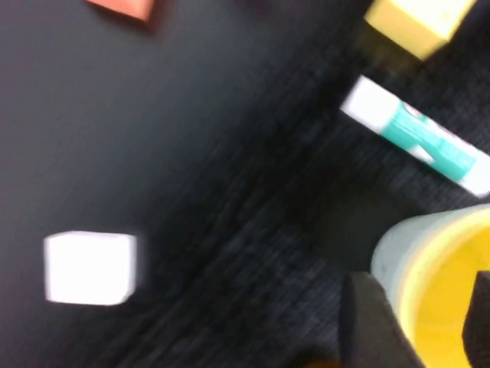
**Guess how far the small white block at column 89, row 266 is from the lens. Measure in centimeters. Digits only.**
24.5

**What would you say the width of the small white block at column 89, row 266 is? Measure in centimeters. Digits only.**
3.7

